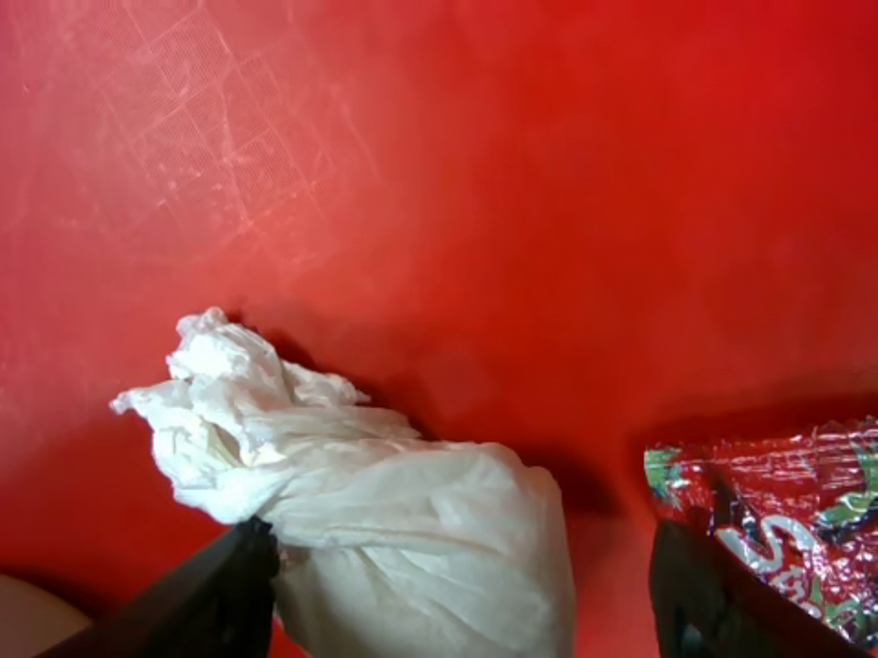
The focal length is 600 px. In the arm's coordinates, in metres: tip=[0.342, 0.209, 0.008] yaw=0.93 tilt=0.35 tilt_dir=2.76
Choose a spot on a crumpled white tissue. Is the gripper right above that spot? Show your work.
Crumpled white tissue: pixel (377, 512)
Spot straight below the gripper: (461, 545)
Offset right in the picture ≈ -0.012 m
Offset up in the picture ≈ 0.007 m
Picture right, in the arm's axes = (cos(yaw), sin(yaw)) = (cos(0.93), sin(0.93)) = (0.598, 0.802)
Picture up, in the arm's axes = (-sin(yaw), cos(yaw)) = (-0.802, 0.598)
Move = offset right * picture right + offset up * picture up = -0.012 * (0.598, 0.802) + 0.007 * (-0.802, 0.598) = (-0.013, -0.005) m
Goal = tip + move = (0.342, 0.209) + (-0.013, -0.005) = (0.329, 0.204) m
Distance to move = sqrt((-0.013)^2 + (-0.005)^2) = 0.014 m
Lined up (within 0.02 m)? 0.014 < 0.02, so yes
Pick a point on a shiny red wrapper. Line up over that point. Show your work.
Shiny red wrapper: pixel (851, 512)
Spot straight below the gripper: (461, 545)
Offset right in the picture ≈ 0.062 m
Offset up in the picture ≈ 0.005 m
Picture right, in the arm's axes = (cos(yaw), sin(yaw)) = (cos(0.93), sin(0.93)) = (0.598, 0.802)
Picture up, in the arm's axes = (-sin(yaw), cos(yaw)) = (-0.802, 0.598)
Move = offset right * picture right + offset up * picture up = 0.062 * (0.598, 0.802) + 0.005 * (-0.802, 0.598) = (0.033, 0.053) m
Goal = tip + move = (0.342, 0.209) + (0.033, 0.053) = (0.375, 0.262) m
Distance to move = sqrt(0.033^2 + 0.053^2) = 0.062 m
Already lined up (within 0.02 m)? 0.062 >= 0.02, so no
